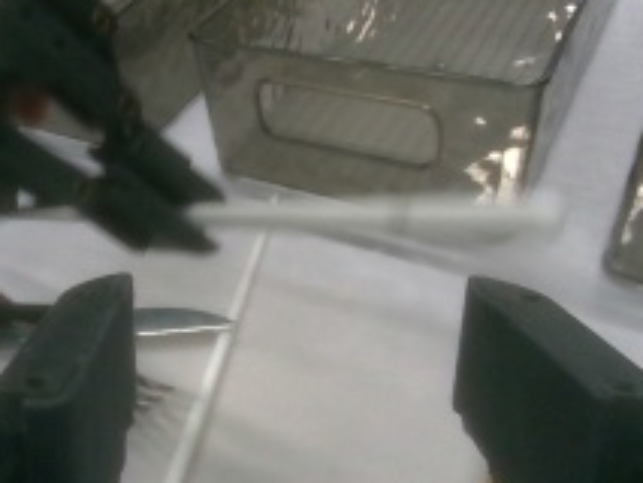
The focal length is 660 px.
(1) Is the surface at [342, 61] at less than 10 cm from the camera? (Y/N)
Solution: N
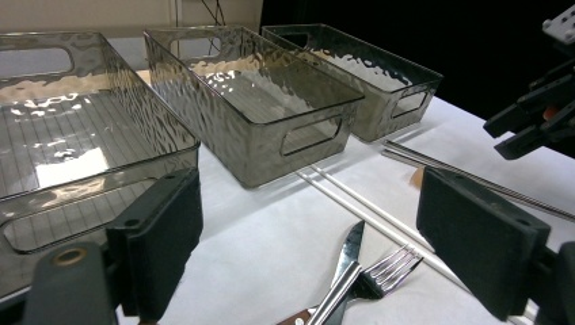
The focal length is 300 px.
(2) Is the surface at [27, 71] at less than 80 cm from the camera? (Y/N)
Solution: Y
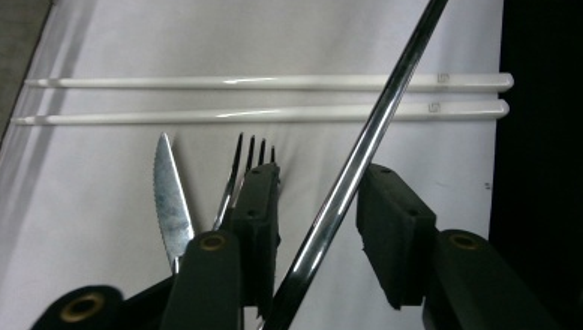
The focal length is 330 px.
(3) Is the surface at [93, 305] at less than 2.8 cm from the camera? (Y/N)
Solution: N
